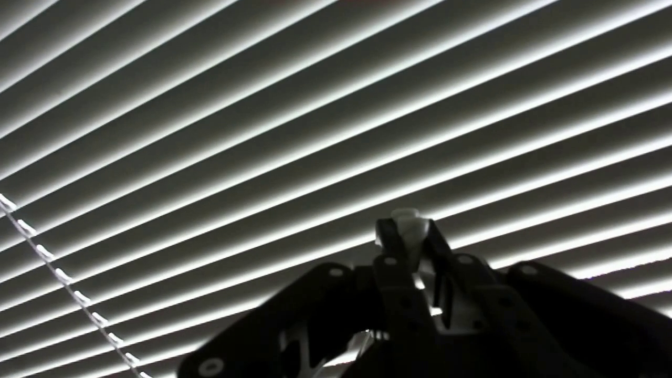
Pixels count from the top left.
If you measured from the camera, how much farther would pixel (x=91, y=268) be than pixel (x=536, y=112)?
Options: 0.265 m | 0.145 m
0.145 m
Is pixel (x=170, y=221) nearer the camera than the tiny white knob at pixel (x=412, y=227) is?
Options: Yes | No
No
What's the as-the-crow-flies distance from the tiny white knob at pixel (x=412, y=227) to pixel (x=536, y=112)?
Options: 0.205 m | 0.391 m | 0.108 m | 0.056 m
0.205 m
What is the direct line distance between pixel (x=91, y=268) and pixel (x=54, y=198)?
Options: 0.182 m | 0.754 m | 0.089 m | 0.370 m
0.089 m
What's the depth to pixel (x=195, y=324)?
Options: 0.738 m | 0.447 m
0.447 m
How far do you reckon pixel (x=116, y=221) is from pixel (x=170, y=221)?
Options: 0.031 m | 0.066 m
0.066 m
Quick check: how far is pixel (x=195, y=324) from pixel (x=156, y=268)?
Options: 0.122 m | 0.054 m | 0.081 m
0.081 m
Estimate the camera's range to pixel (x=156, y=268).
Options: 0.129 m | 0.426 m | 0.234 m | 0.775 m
0.426 m
